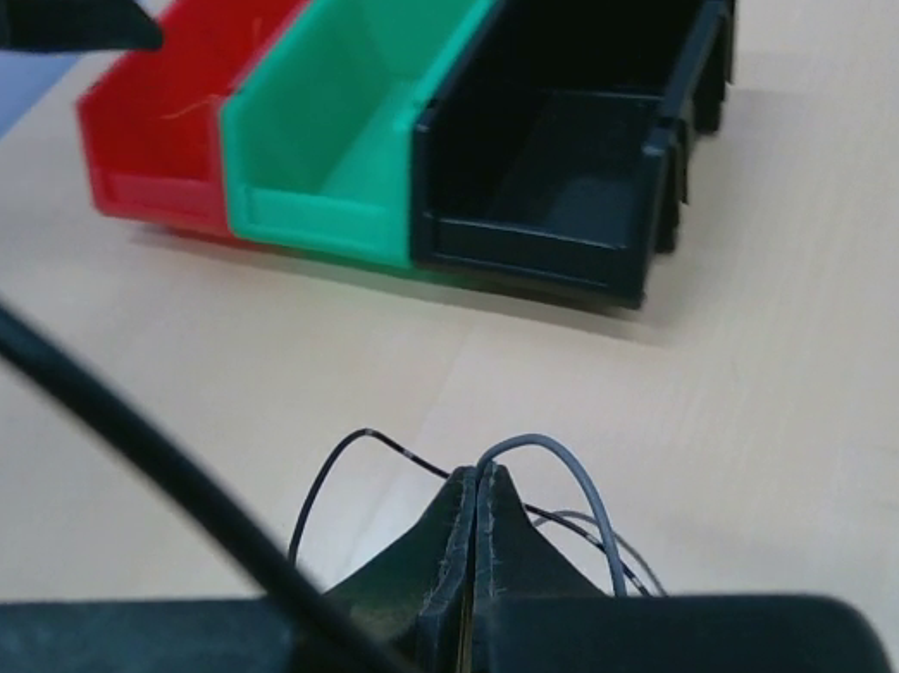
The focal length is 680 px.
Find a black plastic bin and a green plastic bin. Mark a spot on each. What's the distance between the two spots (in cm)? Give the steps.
Black plastic bin: at (555, 135), depth ≈ 40.1 cm
Green plastic bin: at (317, 129), depth ≈ 41.2 cm
Offset across the image ≈ 14.4 cm
Depth offset = 41.2 − 40.1 = 1.1 cm
Total distance = √(offset across the image² + depth offset²) = √(14.4² + 1.1²) = 14.4 cm
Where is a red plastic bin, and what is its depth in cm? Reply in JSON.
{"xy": [148, 121], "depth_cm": 43.5}
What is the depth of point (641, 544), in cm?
27.0
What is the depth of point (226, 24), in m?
0.464
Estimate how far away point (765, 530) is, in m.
0.261
